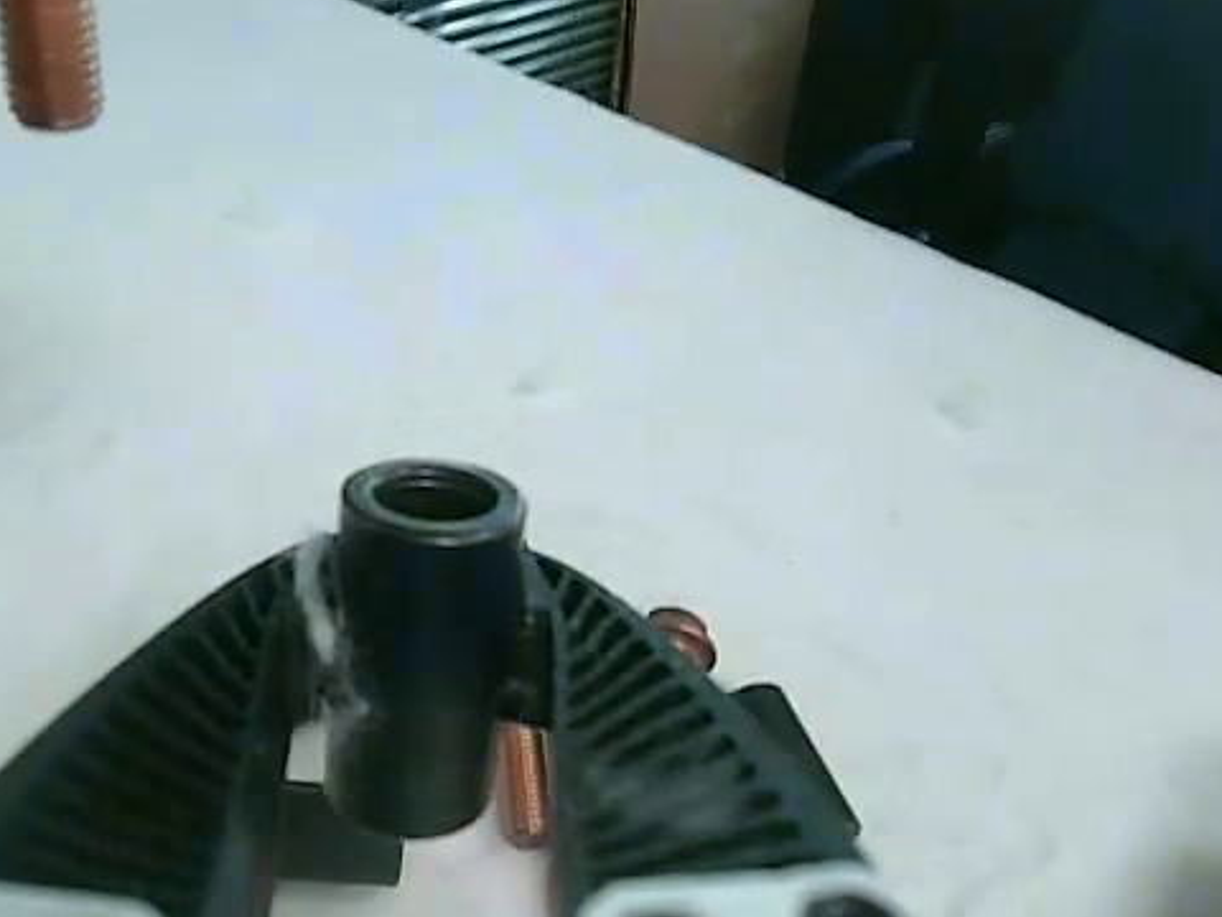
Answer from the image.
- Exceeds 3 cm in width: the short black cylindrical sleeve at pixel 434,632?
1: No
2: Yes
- 1: No
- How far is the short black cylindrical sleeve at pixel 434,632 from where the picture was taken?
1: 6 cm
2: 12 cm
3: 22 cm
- 2: 12 cm
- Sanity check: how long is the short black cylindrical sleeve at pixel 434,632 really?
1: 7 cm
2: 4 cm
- 2: 4 cm
